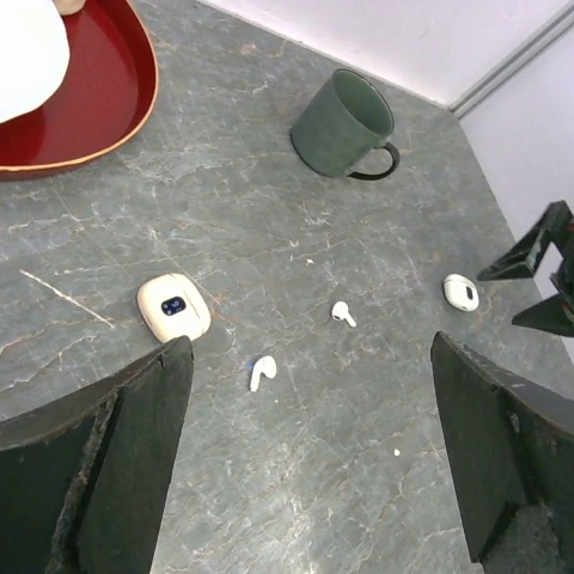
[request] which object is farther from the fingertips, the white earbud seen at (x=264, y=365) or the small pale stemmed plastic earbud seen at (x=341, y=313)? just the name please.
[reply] The small pale stemmed plastic earbud
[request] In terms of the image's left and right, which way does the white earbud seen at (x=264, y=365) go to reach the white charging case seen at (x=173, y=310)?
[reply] Left
